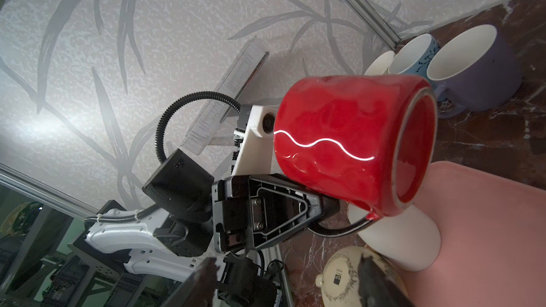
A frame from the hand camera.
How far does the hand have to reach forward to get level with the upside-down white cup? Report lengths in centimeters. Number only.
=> 11.9
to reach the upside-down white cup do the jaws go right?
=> Yes.
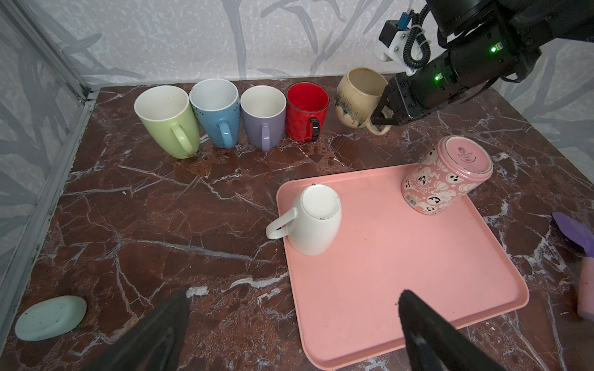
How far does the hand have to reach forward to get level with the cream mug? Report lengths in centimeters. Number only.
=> 34.7
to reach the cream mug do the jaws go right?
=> Yes.
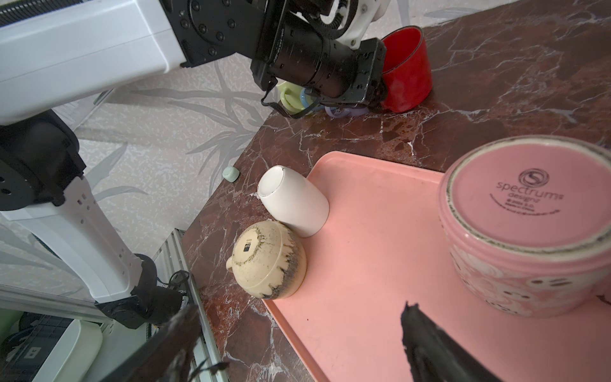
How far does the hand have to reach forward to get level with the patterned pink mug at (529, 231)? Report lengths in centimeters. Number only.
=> 3.3
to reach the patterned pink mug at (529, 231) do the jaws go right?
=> Yes.
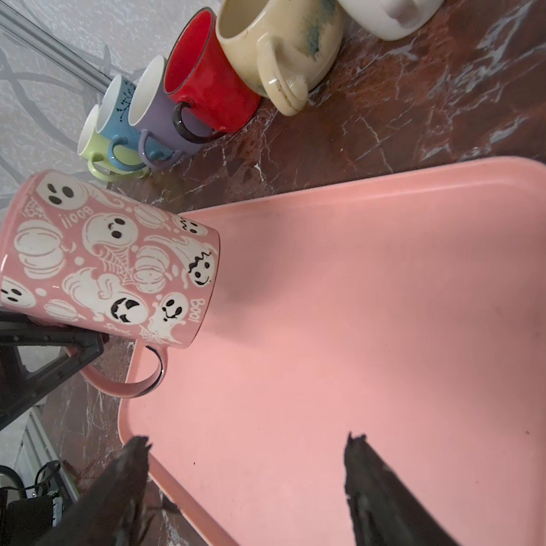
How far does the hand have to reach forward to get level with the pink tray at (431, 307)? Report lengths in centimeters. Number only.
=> 9.0
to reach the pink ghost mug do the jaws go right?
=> No.
